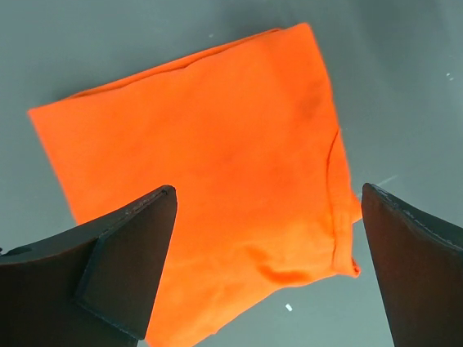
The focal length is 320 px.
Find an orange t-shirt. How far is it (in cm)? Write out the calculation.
Position in the image: (204, 167)
Edge pixels: (167, 63), (250, 306)
Size in the image = sqrt((250 - 167)**2 + (306 - 63)**2) = 257 px
Actual size ~ 19.2 cm
Distance = focal length * actual size / size in the image = 320 * 19.2 / 257 = 23.9 cm
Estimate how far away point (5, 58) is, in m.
0.219
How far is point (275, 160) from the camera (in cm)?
23.3
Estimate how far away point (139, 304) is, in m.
0.108
